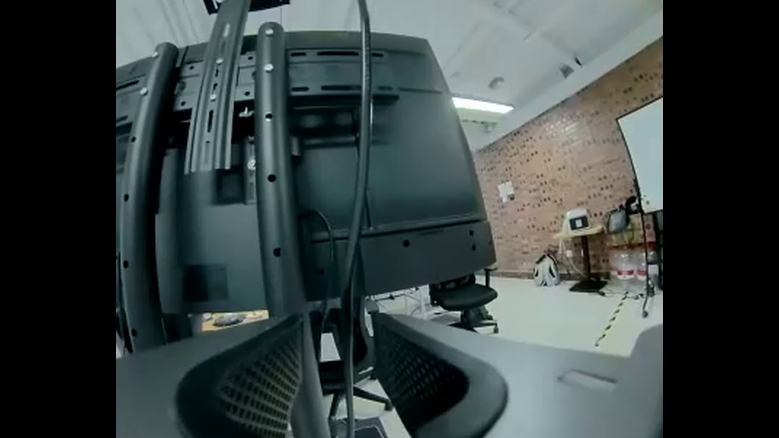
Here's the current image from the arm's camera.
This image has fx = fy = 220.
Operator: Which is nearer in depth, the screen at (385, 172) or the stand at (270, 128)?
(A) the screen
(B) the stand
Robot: B
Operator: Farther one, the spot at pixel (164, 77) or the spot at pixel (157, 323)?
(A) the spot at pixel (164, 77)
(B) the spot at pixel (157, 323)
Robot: A
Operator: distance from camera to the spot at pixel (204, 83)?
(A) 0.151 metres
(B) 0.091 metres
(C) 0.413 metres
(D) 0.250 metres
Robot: D
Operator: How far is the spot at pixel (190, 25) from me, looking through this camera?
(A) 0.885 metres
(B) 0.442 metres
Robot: A
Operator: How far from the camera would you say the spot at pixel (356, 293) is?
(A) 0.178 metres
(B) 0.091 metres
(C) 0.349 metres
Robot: C
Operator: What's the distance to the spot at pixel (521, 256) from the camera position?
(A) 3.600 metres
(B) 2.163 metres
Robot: A
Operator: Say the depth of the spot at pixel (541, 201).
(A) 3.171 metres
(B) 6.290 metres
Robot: A
